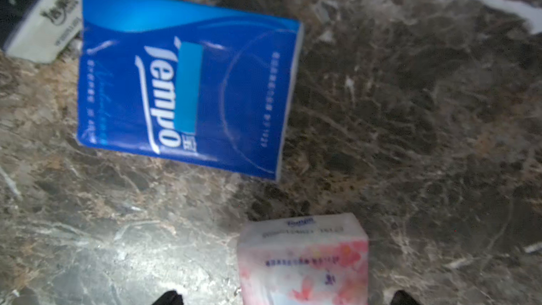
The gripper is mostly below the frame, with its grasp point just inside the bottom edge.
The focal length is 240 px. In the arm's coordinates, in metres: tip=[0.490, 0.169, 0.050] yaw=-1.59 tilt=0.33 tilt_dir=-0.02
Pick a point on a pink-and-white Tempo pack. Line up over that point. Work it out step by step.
Pink-and-white Tempo pack: pixel (304, 295)
Where the gripper would land: (283, 297)
Gap right in the picture ≈ 0.009 m
Gap up in the picture ≈ 0.000 m
Picture right, in the arm's axes = (cos(yaw), sin(yaw)) = (cos(-1.59), sin(-1.59)) = (-0.019, -1.000)
Picture up, in the arm's axes = (-sin(yaw), cos(yaw)) = (1.000, -0.019)
Move = gap right · picture right + gap up · picture up = 0.009 · (-0.019, -1.000) + 0.000 · (1.000, -0.019) = (0.000, -0.009) m
New position = tip + move = (0.490, 0.169) + (0.000, -0.009) = (0.490, 0.160) m
Distance to move = √(0.000² + (-0.009)²) = 0.009 m
Lined up before moving (within 0.02 m)? 0.009 < 0.02, so yes
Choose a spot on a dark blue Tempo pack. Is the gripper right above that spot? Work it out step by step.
Dark blue Tempo pack: pixel (187, 79)
Where the gripper would land: (283, 297)
Gap right in the picture ≈ -0.032 m
Gap up in the picture ≈ 0.077 m
Picture right, in the arm's axes = (cos(yaw), sin(yaw)) = (cos(-1.59), sin(-1.59)) = (-0.019, -1.000)
Picture up, in the arm's axes = (-sin(yaw), cos(yaw)) = (1.000, -0.019)
Move = gap right · picture right + gap up · picture up = -0.032 · (-0.019, -1.000) + 0.077 · (1.000, -0.019) = (0.078, 0.031) m
New position = tip + move = (0.490, 0.169) + (0.078, 0.031) = (0.568, 0.200) m
Distance to move = √(0.078² + 0.031²) = 0.084 m
Lined up (within 0.02 m)? 0.084 ≥ 0.02, so no
